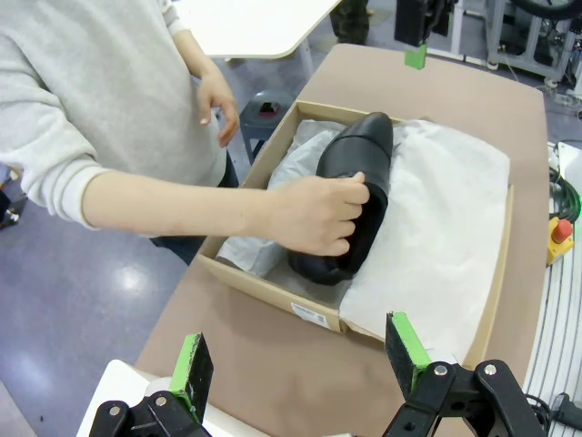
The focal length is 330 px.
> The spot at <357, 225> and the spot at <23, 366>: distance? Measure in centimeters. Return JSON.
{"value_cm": 243.9}
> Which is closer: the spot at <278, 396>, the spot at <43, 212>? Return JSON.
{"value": "spot at <278, 396>"}
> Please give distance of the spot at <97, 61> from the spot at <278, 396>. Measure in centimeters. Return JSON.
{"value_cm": 58.9}
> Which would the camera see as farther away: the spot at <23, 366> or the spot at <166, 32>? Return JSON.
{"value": "spot at <23, 366>"}
